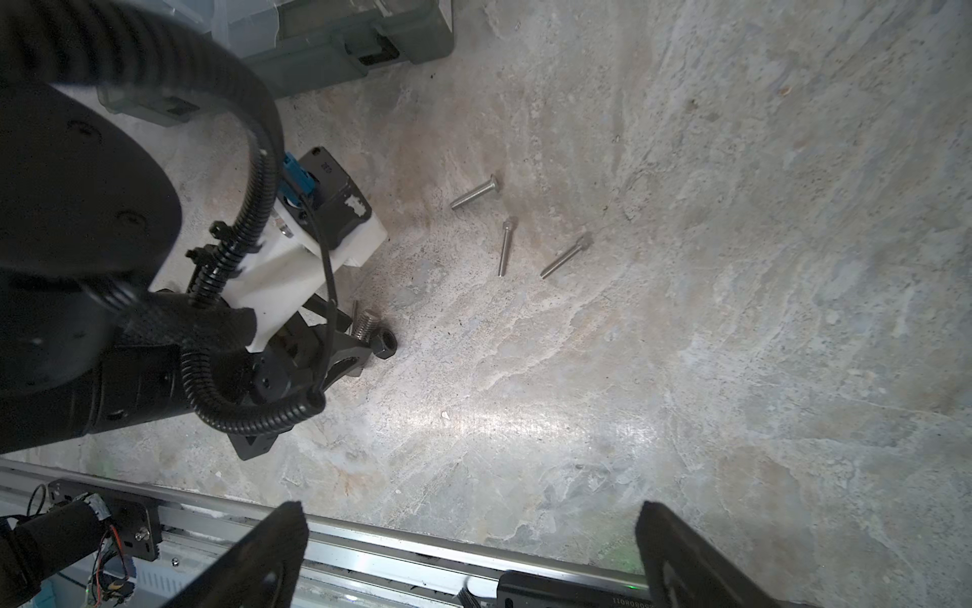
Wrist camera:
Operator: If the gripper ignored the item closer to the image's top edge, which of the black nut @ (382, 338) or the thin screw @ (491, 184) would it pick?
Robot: The black nut.
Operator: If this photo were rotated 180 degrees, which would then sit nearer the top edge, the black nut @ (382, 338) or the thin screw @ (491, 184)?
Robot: The black nut.
